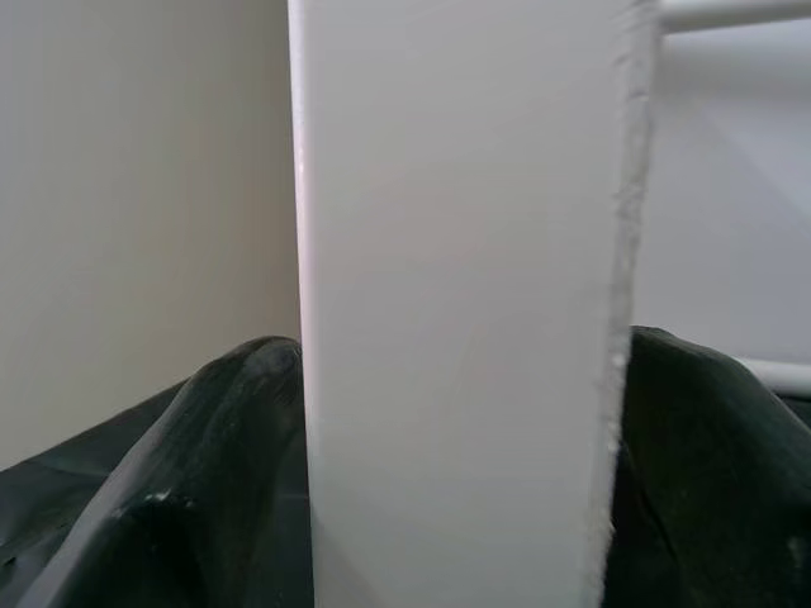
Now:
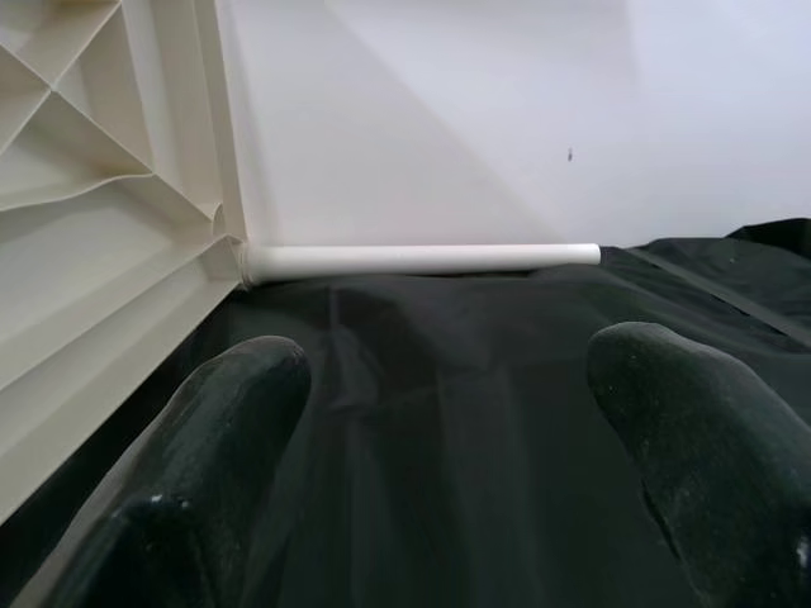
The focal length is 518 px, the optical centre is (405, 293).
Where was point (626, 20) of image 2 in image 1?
out of view
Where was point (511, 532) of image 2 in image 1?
out of view
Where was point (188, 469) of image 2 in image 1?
on the gripper
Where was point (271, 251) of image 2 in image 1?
hidden
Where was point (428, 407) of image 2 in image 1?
out of view
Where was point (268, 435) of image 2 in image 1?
on the gripper
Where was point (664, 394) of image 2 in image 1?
on the gripper
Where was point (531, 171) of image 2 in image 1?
out of view
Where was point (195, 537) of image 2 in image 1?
on the gripper
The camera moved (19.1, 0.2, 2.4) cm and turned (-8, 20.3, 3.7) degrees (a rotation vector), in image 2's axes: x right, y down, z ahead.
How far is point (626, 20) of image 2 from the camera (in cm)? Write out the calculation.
In image 1: out of view, so can't triangulate
Depth ≈ 55.8 cm
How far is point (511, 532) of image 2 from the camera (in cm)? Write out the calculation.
In image 1: out of view, so can't triangulate
Depth ≈ 20.8 cm
